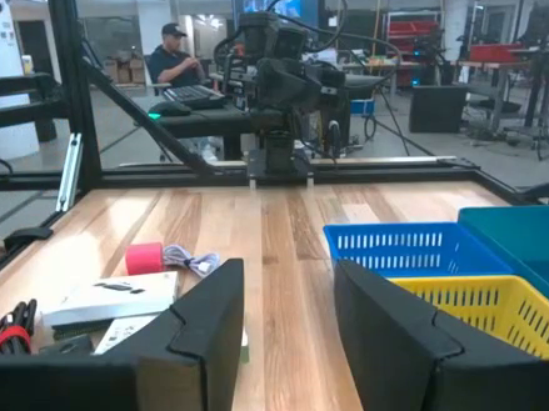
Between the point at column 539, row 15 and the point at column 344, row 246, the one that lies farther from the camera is the point at column 539, row 15.
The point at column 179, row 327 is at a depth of 2.6 inches.
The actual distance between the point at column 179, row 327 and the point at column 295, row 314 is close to 13.7 inches.
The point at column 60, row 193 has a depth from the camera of 26.0 inches.
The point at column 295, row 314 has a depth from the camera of 15.8 inches.
